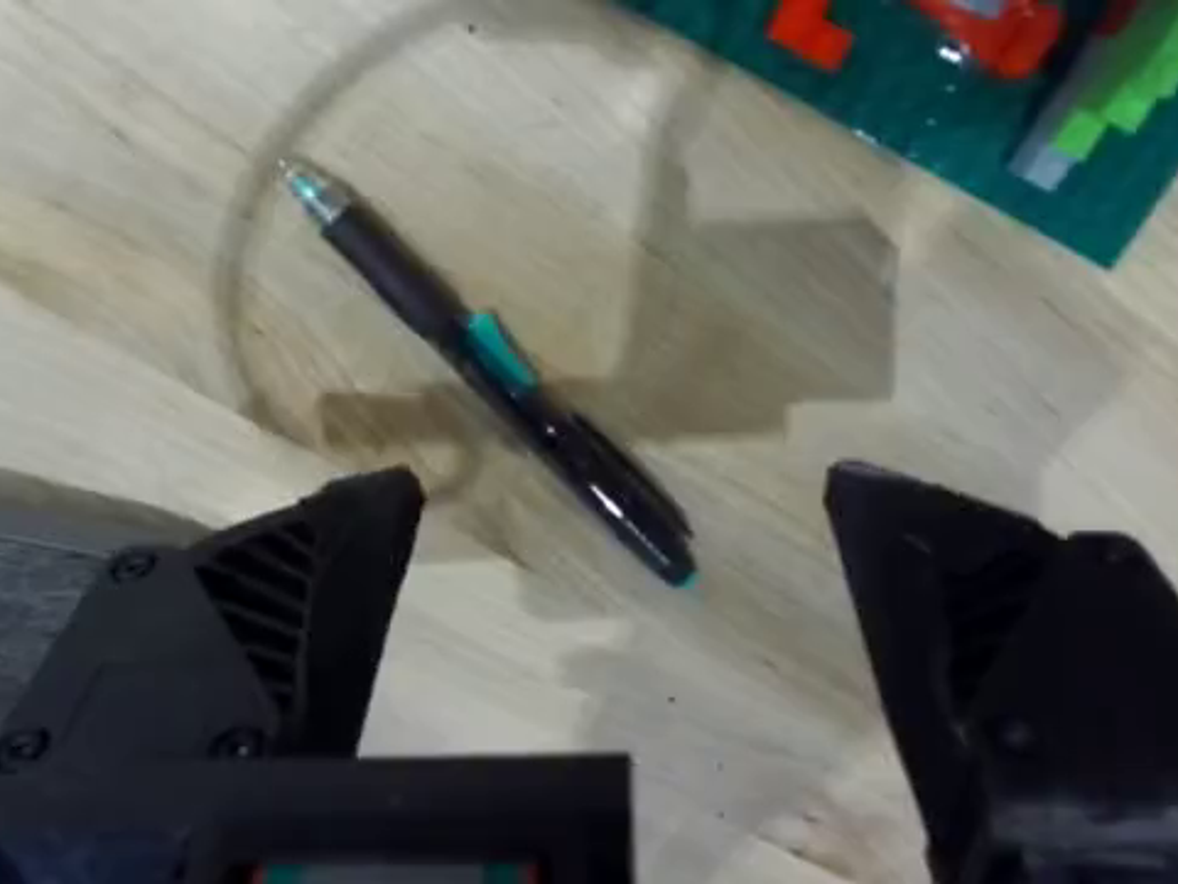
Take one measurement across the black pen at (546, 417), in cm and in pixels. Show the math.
True size: about 14.2 cm
Opposite edges: (293, 160), (696, 569)
Apparent size = sqrt((696 - 293)^2 + (569 - 160)^2) = 574 px
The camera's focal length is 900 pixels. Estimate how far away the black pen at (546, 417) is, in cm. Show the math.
Depth = focal length * true size / apparent size = 900 * 14.2 / 574 = 22.3 cm
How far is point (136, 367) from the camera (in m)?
0.220
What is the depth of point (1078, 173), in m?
0.210
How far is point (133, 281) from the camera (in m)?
0.212
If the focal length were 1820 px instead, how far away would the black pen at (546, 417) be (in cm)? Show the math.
Depth = focal length * true size / apparent size = 1820 * 14.2 / 574 = 45.0 cm
